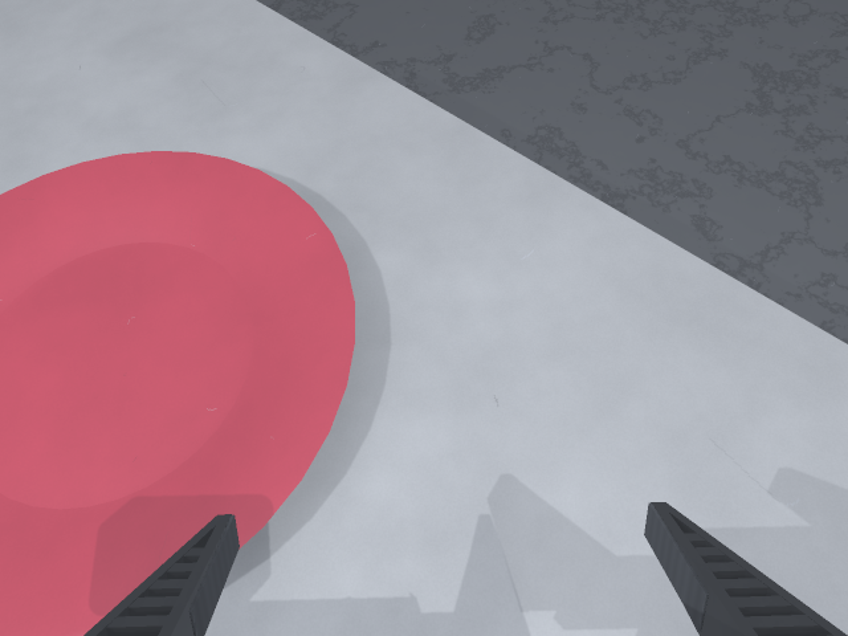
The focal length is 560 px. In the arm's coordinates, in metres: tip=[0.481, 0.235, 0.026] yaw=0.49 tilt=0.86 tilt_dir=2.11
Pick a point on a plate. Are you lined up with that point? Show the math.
Plate: pixel (154, 370)
Going straight down, the gripper lands at: (448, 567)
Offset right in the image: about -0.123 m
Offset up in the image: about 0.082 m
Image right, in the arm's axes = (cos(yaw), sin(yaw)) = (cos(0.49), sin(0.49)) = (0.882, 0.471)
Image up, in the arm's axes = (-sin(yaw), cos(yaw)) = (-0.471, 0.882)
Move = offset right * image right + offset up * image up = -0.123 * (0.882, 0.471) + 0.082 * (-0.471, 0.882) = (-0.147, 0.014) m
New position = tip + move = (0.481, 0.235) + (-0.147, 0.014) = (0.334, 0.249) m
Distance to move = sqrt((-0.147)^2 + 0.014^2) = 0.148 m
Lined up (within 0.02 m)? 0.148 >= 0.02, so no
